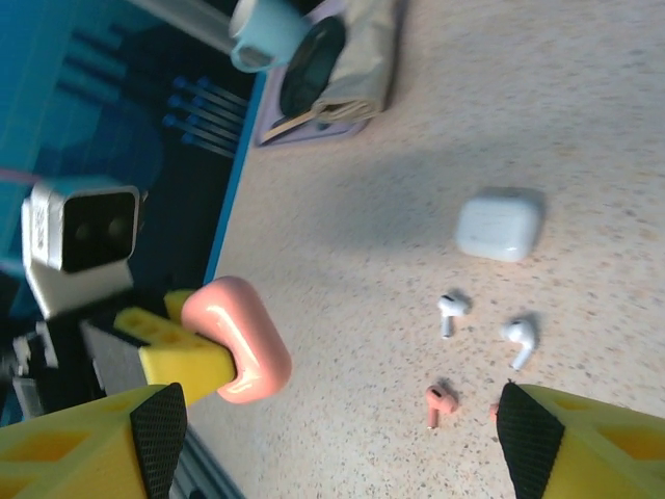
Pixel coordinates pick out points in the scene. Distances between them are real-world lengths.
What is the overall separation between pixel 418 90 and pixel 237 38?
0.348m

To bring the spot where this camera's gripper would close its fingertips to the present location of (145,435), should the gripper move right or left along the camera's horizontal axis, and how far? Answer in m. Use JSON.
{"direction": "left", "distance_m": 0.037}

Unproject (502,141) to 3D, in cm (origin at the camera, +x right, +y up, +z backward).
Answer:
(13.1, 8.7, -31.5)

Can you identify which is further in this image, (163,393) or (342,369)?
(342,369)

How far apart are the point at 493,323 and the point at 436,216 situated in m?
0.106

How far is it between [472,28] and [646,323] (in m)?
0.292

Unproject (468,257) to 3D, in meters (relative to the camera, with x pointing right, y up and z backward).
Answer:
(0.104, -0.003, -0.314)

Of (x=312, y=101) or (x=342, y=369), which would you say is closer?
(x=342, y=369)

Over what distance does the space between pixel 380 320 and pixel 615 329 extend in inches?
7.36

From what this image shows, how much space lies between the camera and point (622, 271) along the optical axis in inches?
9.03

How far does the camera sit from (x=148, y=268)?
2.383ft

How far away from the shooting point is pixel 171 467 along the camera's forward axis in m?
0.088

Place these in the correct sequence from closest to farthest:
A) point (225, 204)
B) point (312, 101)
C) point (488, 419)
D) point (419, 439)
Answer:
point (488, 419)
point (419, 439)
point (312, 101)
point (225, 204)

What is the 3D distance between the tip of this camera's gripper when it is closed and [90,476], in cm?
5.0

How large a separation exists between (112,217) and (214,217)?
0.600m

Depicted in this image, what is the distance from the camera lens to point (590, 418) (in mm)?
71

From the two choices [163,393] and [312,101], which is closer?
[163,393]

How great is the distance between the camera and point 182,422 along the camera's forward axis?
0.094 metres

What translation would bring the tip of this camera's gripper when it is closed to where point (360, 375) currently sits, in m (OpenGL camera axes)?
(0.023, -0.078, -0.281)

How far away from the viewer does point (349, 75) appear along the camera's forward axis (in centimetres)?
44.1

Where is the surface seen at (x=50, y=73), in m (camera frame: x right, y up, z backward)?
(-0.443, 0.282, -0.629)

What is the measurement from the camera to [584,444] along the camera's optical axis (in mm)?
63

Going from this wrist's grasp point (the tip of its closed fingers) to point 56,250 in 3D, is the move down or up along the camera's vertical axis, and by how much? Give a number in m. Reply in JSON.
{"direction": "up", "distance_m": 0.036}

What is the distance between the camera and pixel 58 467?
58 millimetres

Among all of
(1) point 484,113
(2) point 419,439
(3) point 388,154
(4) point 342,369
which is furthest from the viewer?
(3) point 388,154

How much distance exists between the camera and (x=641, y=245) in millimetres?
225

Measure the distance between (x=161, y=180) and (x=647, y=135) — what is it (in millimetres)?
704
